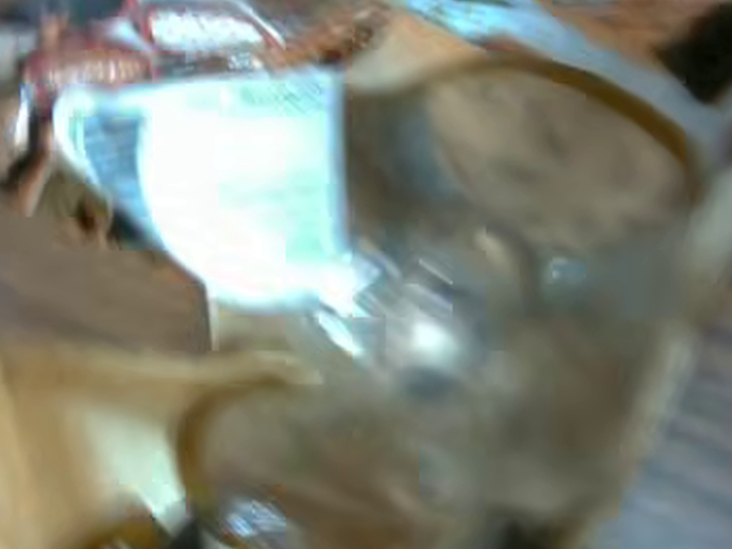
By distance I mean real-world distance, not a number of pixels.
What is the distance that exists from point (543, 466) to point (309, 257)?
6.0cm

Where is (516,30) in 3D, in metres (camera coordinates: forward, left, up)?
(0.110, -0.024, 0.039)

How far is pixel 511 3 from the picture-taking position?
0.111 m

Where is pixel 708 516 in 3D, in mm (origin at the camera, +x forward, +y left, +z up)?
(133, -67, -47)

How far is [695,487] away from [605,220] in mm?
60

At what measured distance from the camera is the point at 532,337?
0.402 ft

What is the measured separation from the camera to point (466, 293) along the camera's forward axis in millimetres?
125

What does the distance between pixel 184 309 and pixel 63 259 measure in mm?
52

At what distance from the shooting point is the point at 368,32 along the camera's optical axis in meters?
0.121

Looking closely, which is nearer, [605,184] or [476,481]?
[605,184]

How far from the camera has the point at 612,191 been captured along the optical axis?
0.110 m

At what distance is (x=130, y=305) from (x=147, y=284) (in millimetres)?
11

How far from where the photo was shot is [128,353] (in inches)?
8.02

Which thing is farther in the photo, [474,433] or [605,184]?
[474,433]

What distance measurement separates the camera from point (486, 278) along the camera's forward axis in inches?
4.82

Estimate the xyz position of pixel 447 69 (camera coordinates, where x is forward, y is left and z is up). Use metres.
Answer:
(0.115, -0.014, 0.034)

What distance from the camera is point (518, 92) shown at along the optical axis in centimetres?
11.1

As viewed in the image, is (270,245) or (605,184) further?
(270,245)

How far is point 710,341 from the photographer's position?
0.126 metres

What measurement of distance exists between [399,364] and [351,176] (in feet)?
0.124
